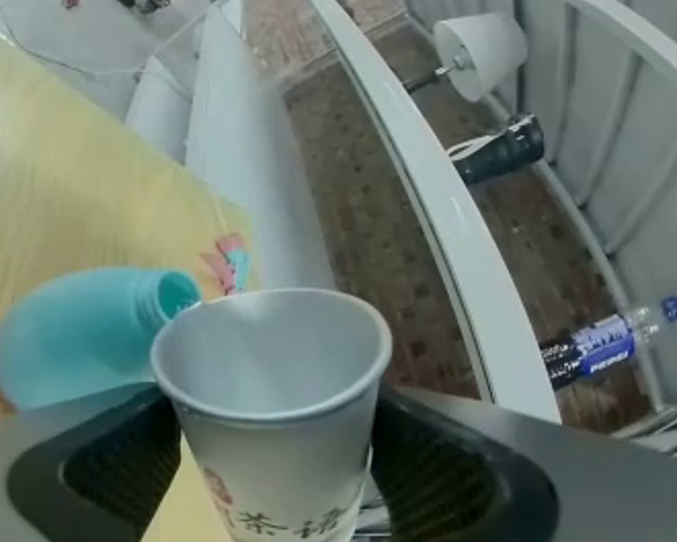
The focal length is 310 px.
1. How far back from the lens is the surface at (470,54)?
The camera is 58.4 cm from the surface at (470,54).
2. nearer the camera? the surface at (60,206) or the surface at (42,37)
I'd say the surface at (60,206).
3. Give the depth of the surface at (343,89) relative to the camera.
Maybe 143.3 cm.
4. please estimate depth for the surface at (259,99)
Approximately 111.9 cm.
